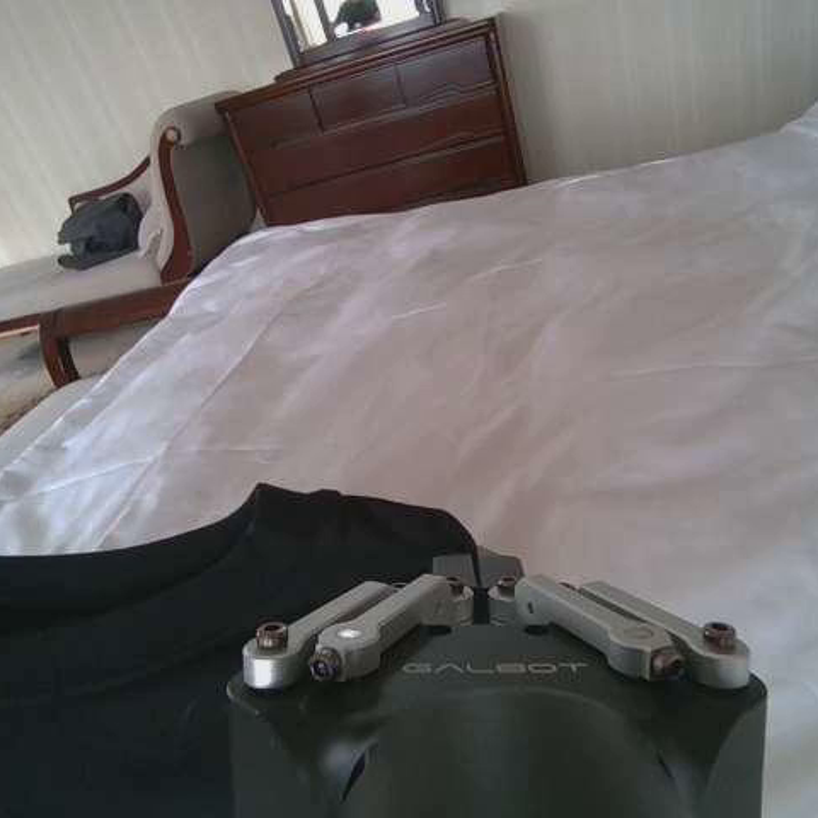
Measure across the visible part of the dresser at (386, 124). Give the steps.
True size ≈ 113.6 cm
Endpoints: (238, 154), (509, 100)
Apparent size = √((509 - 238)² + (154 - 100)²) = 276 px
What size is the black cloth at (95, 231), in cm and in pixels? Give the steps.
True size ≈ 38.6 cm
Endpoints: (62, 243), (140, 217)
Apparent size = √((140 - 62)² + (243 - 217)²) = 82 px
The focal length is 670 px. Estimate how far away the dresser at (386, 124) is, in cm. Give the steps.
Depth = focal length · true size / apparent size = 670 · 113.6 / 276 = 275.8 cm
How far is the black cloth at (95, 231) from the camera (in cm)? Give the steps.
Depth = focal length · true size / apparent size = 670 · 38.6 / 82 = 315.4 cm
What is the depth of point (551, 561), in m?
0.436
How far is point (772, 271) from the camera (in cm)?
68.9
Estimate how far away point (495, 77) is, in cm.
251.5
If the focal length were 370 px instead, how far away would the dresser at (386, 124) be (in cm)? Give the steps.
Depth = focal length · true size / apparent size = 370 · 113.6 / 276 = 152.3 cm
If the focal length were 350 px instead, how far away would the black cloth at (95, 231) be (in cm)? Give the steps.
Depth = focal length · true size / apparent size = 350 · 38.6 / 82 = 164.8 cm
